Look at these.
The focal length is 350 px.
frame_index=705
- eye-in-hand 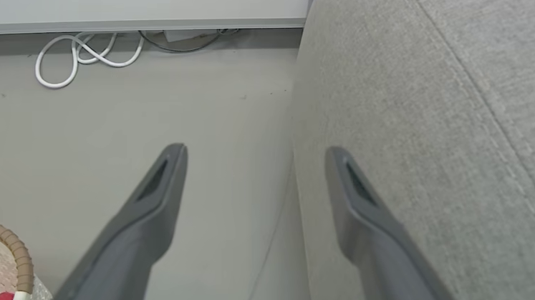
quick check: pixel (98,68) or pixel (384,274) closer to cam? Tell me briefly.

That's pixel (384,274).

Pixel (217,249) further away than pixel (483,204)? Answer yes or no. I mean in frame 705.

Yes.

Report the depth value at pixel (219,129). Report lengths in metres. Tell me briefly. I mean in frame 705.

Depth: 0.58 meters.

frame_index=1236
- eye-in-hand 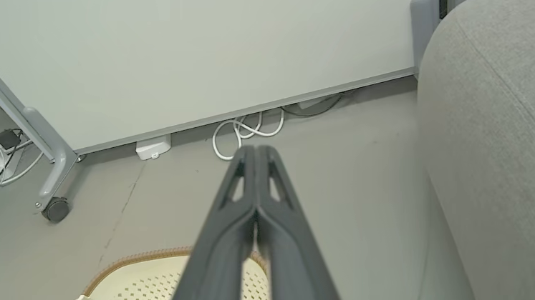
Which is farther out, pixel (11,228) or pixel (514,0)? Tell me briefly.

I'd go with pixel (11,228).

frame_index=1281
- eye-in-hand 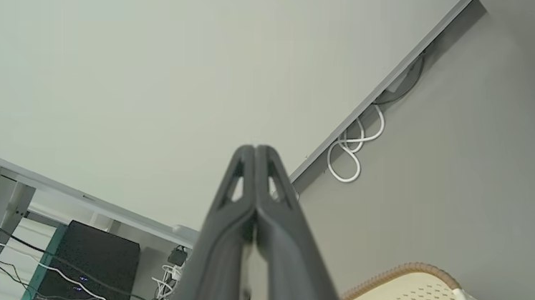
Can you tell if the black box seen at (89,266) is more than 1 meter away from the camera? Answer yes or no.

Yes.

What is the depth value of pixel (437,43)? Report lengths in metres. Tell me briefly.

0.81 meters or so.

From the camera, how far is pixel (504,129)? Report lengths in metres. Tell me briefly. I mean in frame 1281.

Close to 0.59 meters.

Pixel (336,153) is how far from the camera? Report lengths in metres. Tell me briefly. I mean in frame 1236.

0.78 meters, roughly.

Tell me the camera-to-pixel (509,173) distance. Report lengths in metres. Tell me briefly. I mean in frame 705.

I'd say 0.12 meters.

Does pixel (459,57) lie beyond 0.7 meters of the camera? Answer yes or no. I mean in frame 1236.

No.

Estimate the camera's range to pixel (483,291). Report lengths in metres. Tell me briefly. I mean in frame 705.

0.11 meters from the camera.

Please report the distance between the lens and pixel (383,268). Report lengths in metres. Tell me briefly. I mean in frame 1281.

The depth is 0.67 meters.

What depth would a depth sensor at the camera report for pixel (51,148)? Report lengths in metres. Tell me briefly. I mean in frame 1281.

Roughly 0.84 meters.

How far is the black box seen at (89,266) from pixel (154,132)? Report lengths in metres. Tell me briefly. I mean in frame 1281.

It's about 1.56 meters.

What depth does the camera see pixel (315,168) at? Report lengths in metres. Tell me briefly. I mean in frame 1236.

Depth: 0.76 meters.

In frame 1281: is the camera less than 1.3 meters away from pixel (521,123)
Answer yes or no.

Yes.

